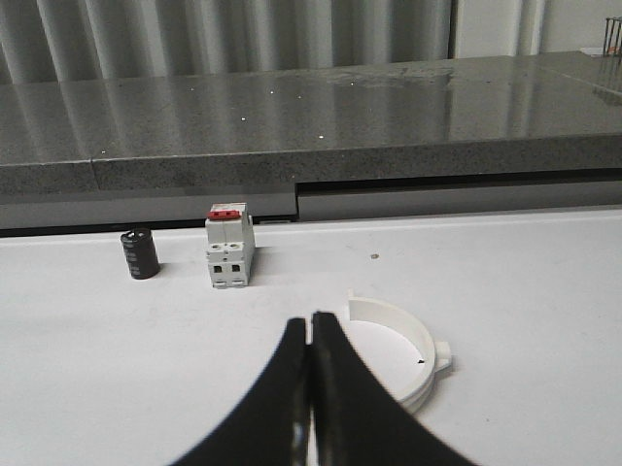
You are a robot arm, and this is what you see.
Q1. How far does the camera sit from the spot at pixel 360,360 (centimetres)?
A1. ~9.1 cm

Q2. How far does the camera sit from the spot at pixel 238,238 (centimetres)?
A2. ~46.7 cm

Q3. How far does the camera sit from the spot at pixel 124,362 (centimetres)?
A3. ~38.8 cm

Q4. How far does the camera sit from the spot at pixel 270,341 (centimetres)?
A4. ~40.0 cm

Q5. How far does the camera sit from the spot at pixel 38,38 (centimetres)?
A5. ~109.3 cm

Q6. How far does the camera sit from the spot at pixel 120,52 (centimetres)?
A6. ~108.9 cm

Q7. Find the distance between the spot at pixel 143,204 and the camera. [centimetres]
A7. ~57.9 cm

